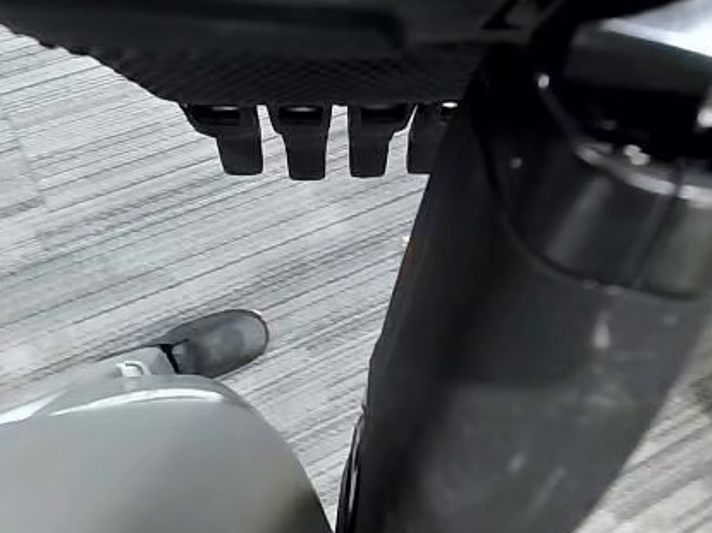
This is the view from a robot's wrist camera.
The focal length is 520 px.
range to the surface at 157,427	121 mm
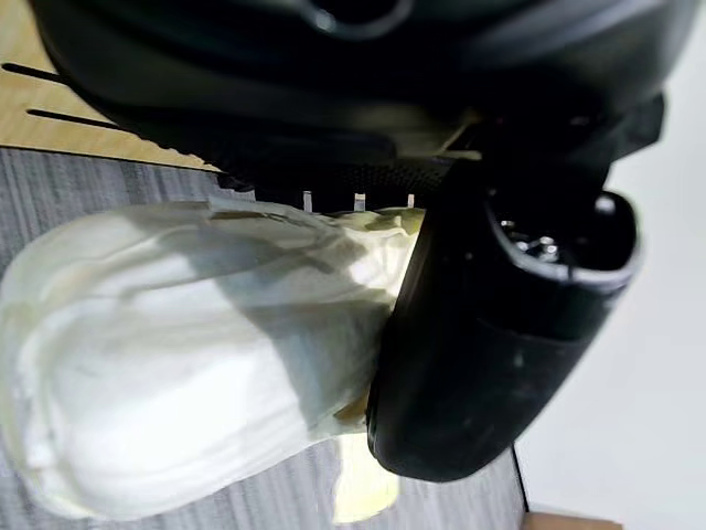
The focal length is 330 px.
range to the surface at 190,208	79 mm
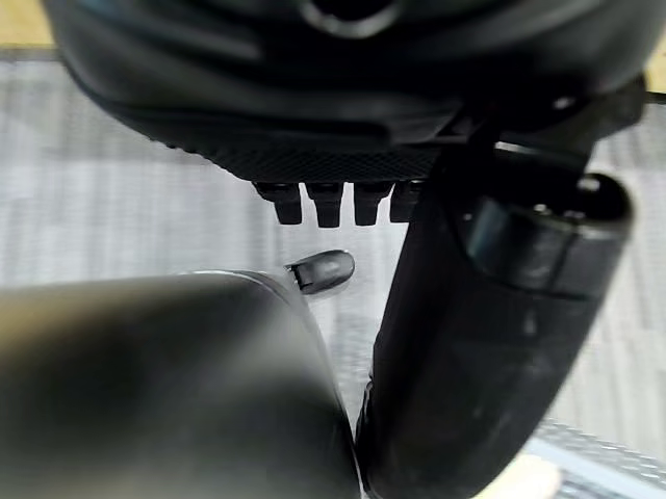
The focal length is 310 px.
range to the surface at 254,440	73 mm
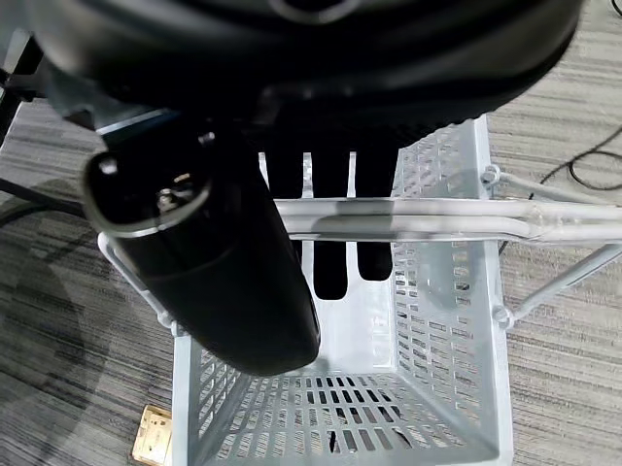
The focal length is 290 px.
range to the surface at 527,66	62 mm
